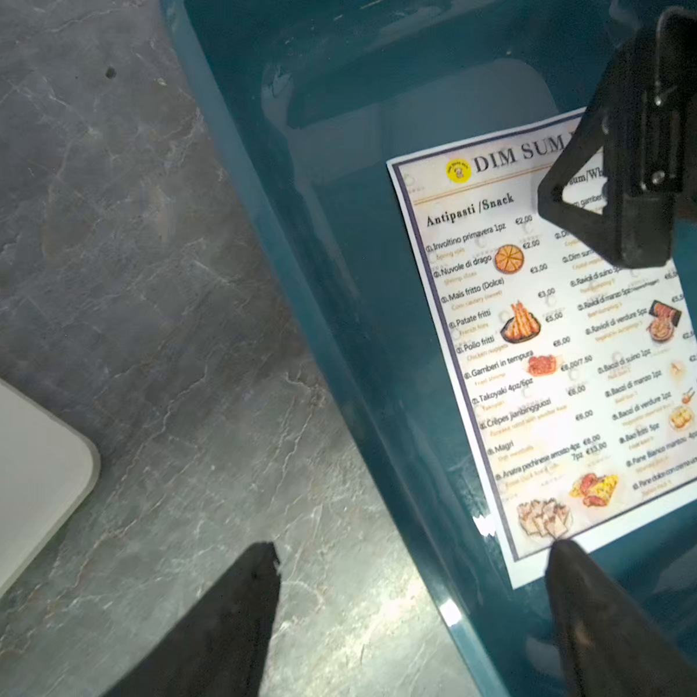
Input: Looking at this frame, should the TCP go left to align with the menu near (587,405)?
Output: No
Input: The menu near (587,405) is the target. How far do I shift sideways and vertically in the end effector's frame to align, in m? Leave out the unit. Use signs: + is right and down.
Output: 0.095, 0.031
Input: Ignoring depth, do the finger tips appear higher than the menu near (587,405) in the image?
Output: No
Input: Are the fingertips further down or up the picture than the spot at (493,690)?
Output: Up
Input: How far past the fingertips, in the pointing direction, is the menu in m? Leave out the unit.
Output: 0.106
